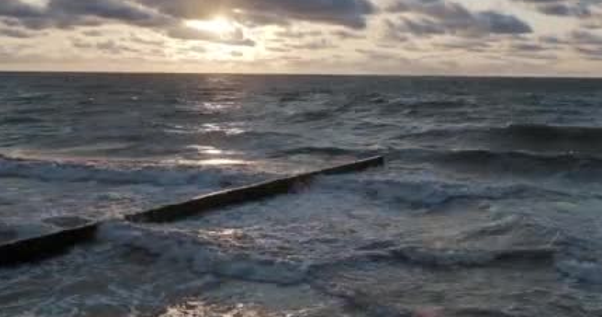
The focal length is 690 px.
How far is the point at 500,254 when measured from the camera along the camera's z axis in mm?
9999

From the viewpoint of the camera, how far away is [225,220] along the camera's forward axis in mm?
12059

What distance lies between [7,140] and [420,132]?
1710 centimetres

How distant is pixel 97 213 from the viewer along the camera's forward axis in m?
12.9

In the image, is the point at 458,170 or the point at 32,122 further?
the point at 32,122

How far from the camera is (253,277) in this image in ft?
28.9

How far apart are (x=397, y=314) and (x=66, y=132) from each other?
25788 millimetres

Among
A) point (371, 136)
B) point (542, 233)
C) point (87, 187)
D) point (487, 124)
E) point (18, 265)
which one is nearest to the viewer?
point (18, 265)

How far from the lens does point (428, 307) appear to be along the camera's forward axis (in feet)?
25.1

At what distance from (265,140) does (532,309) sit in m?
20.6

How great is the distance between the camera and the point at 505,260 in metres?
9.71

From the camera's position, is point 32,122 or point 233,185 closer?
point 233,185

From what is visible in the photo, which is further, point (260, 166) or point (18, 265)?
point (260, 166)

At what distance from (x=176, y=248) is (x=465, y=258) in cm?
411

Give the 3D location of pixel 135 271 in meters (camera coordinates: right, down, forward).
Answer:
(-2.15, 1.47, 9.01)

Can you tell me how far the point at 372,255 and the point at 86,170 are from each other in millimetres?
10700

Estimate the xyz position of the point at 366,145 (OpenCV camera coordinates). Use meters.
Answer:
(2.53, -0.51, 26.37)

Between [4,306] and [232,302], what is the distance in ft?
8.08

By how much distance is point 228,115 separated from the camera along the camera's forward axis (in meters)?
43.0

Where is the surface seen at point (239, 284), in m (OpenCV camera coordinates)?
(-0.76, 1.55, 8.53)

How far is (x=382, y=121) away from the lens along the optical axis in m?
37.5

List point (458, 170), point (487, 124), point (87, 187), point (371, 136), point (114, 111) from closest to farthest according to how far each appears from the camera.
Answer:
point (87, 187), point (458, 170), point (371, 136), point (487, 124), point (114, 111)

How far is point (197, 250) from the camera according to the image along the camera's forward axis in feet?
32.0
